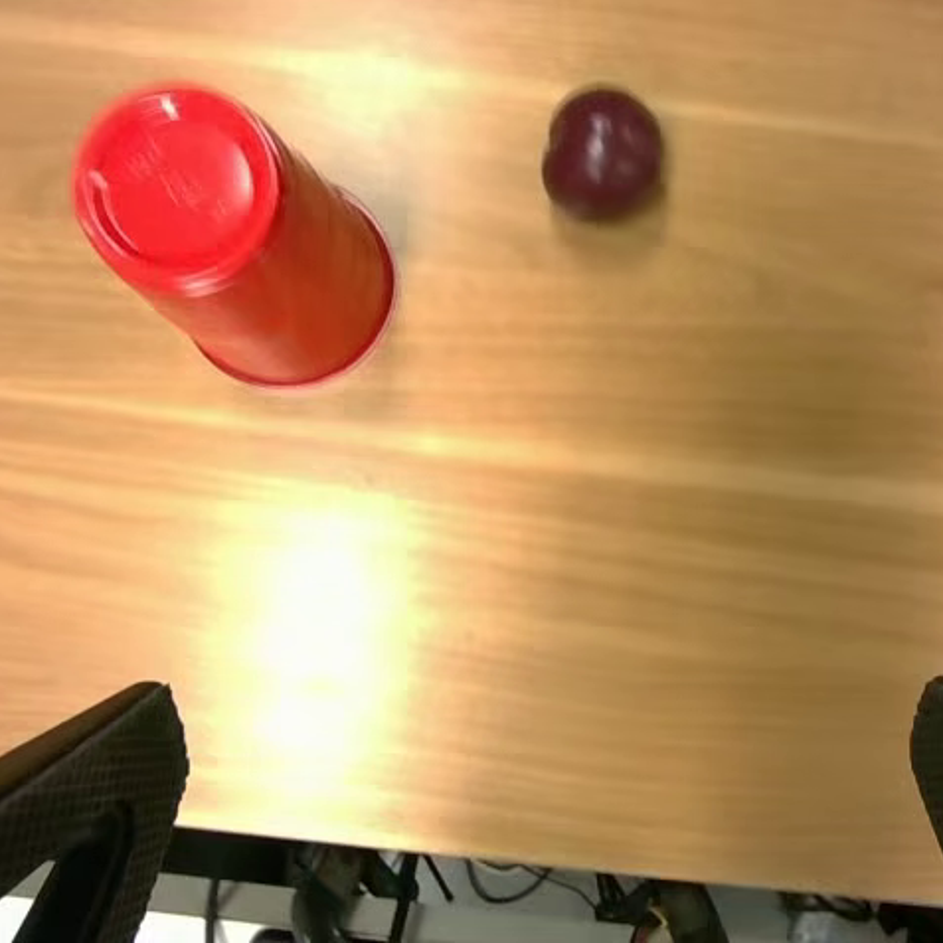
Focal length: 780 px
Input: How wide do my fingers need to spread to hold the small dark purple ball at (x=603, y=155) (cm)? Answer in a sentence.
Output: The span of the small dark purple ball at (x=603, y=155) from edge to edge is 4.9 cm.
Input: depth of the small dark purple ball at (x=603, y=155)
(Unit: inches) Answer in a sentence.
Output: From the viewpoint of this photo, the small dark purple ball at (x=603, y=155) is 11.9 in away.
